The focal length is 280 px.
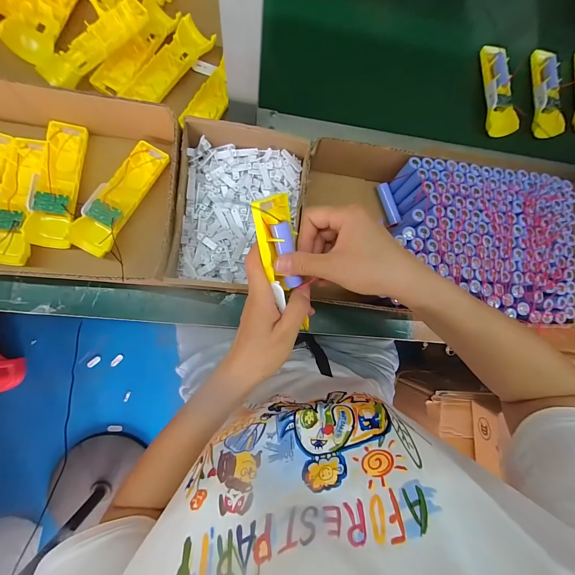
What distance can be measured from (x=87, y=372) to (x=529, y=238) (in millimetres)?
1312

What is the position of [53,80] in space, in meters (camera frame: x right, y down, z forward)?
(-0.322, -0.285, 0.383)

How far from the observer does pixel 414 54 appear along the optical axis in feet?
2.070

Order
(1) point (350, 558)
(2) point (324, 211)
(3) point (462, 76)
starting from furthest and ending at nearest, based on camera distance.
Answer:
(3) point (462, 76) → (2) point (324, 211) → (1) point (350, 558)

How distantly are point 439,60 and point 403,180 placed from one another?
405 mm

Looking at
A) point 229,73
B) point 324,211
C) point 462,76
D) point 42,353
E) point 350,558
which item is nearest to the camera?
point 350,558

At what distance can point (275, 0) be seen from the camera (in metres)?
0.645

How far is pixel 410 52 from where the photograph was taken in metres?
0.633

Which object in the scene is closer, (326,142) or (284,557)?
(284,557)

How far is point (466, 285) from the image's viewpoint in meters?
0.385

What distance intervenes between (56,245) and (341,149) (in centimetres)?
40.0

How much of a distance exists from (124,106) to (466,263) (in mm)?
520

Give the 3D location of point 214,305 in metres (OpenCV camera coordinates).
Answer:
(-0.109, 0.027, 0.415)

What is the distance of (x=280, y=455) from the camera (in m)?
0.234

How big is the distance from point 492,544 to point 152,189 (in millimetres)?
475

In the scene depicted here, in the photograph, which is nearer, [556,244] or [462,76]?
[556,244]

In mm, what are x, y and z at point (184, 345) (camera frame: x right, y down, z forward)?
(-221, 124, 593)

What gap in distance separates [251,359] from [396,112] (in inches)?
29.89

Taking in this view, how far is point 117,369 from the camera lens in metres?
1.082

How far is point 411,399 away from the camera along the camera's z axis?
0.796 meters

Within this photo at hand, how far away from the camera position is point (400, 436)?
0.234m

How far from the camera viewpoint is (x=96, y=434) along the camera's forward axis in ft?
3.437

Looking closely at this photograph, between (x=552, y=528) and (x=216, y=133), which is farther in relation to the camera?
(x=216, y=133)
